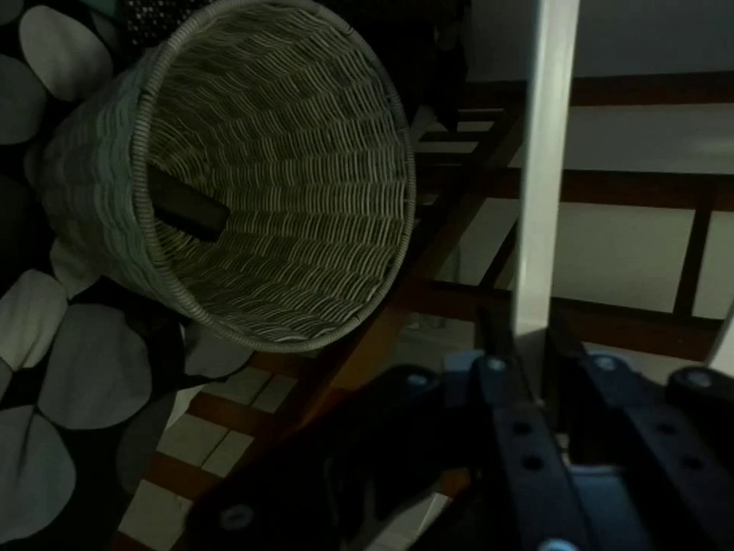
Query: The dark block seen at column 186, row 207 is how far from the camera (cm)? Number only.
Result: 61.7
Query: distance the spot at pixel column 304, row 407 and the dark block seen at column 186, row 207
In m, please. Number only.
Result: 0.293
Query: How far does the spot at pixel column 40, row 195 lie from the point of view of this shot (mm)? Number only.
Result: 557
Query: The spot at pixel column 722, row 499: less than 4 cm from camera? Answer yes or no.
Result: no
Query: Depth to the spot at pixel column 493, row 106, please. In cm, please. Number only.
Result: 133.1
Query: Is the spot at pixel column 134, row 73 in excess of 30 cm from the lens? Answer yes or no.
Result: yes
